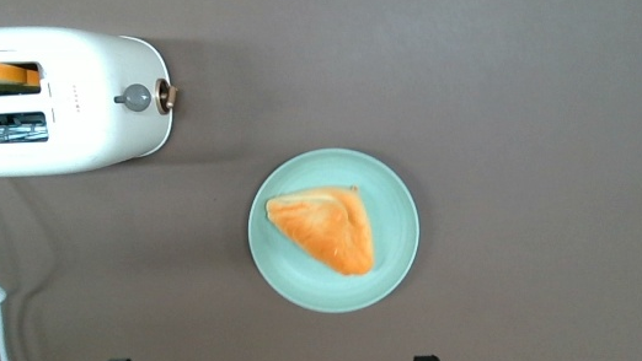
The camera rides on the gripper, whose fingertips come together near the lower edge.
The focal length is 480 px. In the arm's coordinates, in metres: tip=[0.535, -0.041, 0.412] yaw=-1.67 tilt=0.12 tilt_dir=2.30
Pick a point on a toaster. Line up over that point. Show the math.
Toaster: pixel (33, 102)
Going straight down, the gripper lands at: (328, 161)
Offset right in the picture ~ -0.248 m
Offset up in the picture ~ 0.080 m
Picture right, in the arm's axes = (cos(yaw), sin(yaw)) = (cos(-1.67), sin(-1.67)) = (-0.099, -0.995)
Picture up, in the arm's axes = (-sin(yaw), cos(yaw)) = (0.995, -0.099)
Move = offset right * picture right + offset up * picture up = -0.248 * (-0.099, -0.995) + 0.080 * (0.995, -0.099) = (0.104, 0.239) m
New position = tip + move = (0.535, -0.041) + (0.104, 0.239) = (0.639, 0.198) m
Length of the move = sqrt(0.104**2 + 0.239**2) = 0.261 m
Lined up to begin with (within 0.02 m)? 0.261 >= 0.02, so no
